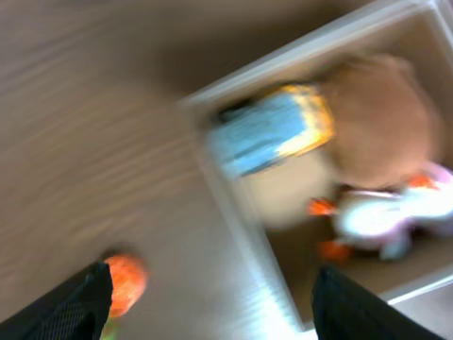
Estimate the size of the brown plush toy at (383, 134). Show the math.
Real size ≈ 10.1 cm
Endpoints: (355, 60), (401, 181)
Size in pixels = √((401 − 355)² + (181 − 60)²) = 129 px
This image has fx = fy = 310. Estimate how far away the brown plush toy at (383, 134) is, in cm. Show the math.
Depth = focal length × real size ÷ size in pixels = 310 × 10.1 ÷ 129 = 24.3 cm
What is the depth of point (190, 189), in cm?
32.1
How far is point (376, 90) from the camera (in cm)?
22.2
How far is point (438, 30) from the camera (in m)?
0.205
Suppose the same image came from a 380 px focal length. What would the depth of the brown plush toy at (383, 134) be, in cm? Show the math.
Depth = focal length × real size ÷ size in pixels = 380 × 10.1 ÷ 129 = 29.8 cm
